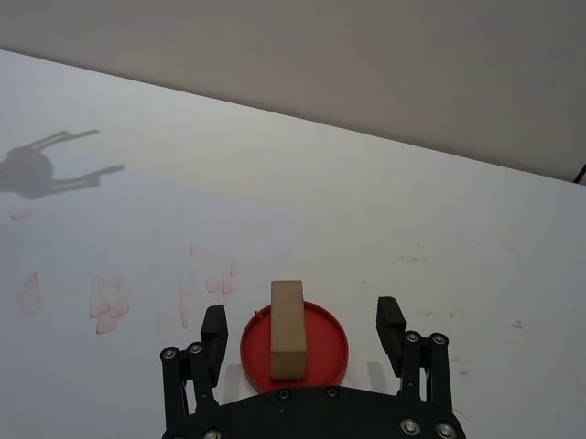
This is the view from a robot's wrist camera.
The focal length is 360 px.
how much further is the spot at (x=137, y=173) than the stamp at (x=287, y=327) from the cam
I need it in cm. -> 16.8
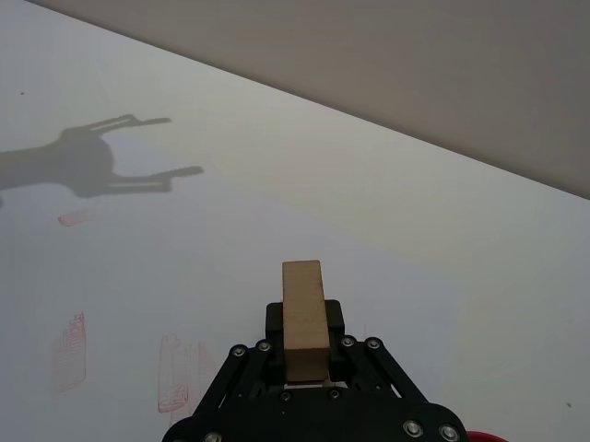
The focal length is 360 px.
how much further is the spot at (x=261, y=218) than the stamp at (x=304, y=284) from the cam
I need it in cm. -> 8.4
